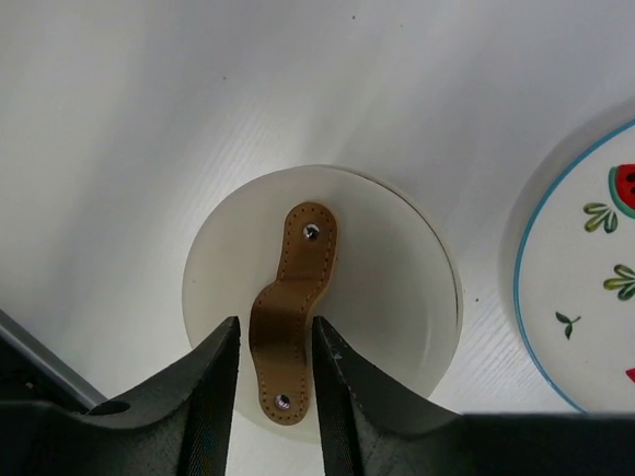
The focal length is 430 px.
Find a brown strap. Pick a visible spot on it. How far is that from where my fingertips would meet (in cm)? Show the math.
Where the fingertips would meet: pixel (273, 324), depth ≈ 14.9 cm
Brown strap: pixel (286, 301), depth ≈ 13.9 cm
Ahead = object depth - fingertip depth = 13.9 - 14.9 = -1.0 cm
Right of the fingertips ≈ 0.4 cm
Down from the fingertips ≈ -0.9 cm
Total distance = √(ahead² + right² + down²) = √((-1.0)² + 0.4² + (-0.9)²) = 1.4 cm
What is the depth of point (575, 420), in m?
0.034
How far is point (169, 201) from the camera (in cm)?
34.7
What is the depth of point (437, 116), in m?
0.277
